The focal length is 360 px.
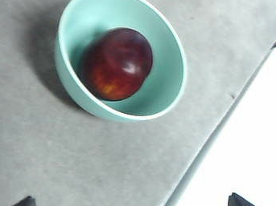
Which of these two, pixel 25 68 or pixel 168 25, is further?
pixel 168 25

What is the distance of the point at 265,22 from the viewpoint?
1.749ft

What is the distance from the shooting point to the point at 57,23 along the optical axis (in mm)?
345

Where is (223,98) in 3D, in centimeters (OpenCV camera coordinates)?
(10.0, -0.6, 43.0)

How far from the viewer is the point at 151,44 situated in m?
0.35

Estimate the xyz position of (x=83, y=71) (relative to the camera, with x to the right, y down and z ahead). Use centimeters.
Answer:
(-4.7, -2.7, 31.8)

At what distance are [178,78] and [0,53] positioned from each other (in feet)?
0.51

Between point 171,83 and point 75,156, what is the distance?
0.11m

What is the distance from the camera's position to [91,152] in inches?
12.49

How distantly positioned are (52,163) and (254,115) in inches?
10.30

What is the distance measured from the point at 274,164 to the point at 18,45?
316 mm

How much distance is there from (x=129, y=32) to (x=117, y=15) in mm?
45

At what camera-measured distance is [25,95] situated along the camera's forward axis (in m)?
0.30

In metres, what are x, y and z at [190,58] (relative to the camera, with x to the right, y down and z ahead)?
(0.060, -0.051, 0.424)

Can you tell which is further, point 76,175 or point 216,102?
point 216,102

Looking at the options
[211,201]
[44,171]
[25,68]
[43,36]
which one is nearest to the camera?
[44,171]

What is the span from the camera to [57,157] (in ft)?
0.98

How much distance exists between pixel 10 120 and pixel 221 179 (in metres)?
0.22

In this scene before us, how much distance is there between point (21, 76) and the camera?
307mm

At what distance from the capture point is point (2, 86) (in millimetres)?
295

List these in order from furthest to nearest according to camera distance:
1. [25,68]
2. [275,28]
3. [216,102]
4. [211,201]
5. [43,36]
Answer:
[275,28] → [216,102] → [211,201] → [43,36] → [25,68]

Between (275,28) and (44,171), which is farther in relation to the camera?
(275,28)

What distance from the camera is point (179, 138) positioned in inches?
14.76
